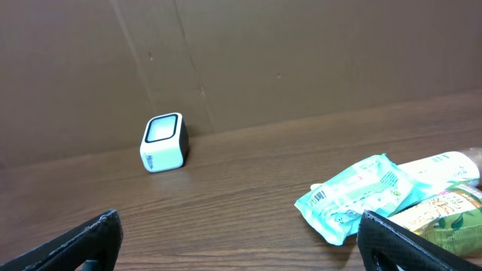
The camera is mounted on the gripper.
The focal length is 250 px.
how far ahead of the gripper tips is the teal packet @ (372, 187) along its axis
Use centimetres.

I'd say 15.8 centimetres.

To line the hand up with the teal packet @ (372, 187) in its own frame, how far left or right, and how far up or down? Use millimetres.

The gripper should go 152 millimetres right and 100 millimetres down.

